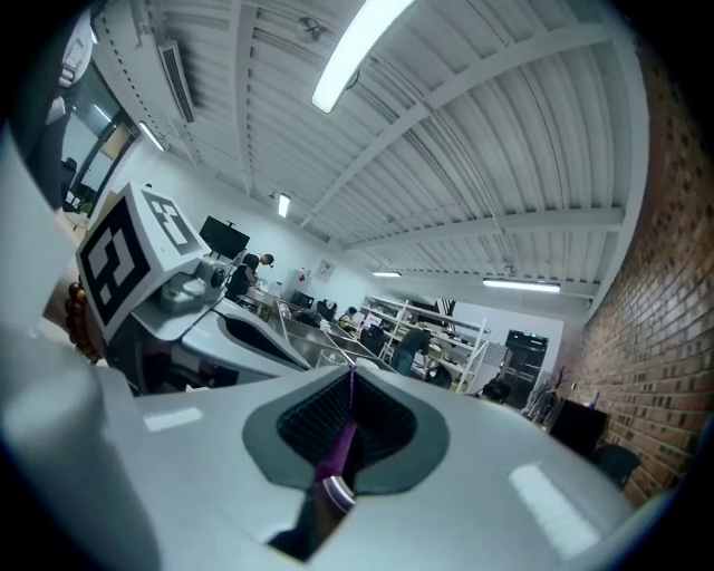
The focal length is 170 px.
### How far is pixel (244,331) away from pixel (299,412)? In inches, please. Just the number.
4.5

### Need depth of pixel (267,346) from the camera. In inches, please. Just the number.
5.5

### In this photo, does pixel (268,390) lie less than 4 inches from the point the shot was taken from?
yep

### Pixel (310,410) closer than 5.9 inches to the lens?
yep

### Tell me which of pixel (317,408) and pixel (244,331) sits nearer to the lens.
pixel (317,408)

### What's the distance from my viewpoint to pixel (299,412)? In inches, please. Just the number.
2.4

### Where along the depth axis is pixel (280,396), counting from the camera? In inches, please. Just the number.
2.6

